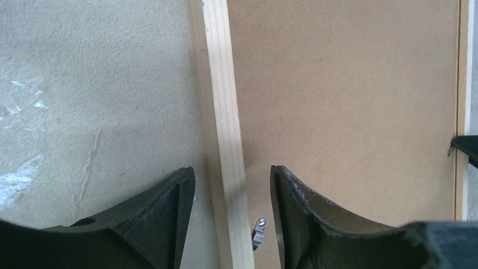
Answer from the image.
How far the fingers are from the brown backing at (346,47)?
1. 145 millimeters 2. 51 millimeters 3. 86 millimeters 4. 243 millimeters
1. 145 millimeters
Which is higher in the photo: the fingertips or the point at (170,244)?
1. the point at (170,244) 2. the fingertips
2. the fingertips
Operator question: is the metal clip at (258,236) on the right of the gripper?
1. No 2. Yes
2. Yes
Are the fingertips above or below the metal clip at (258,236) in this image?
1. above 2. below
1. above
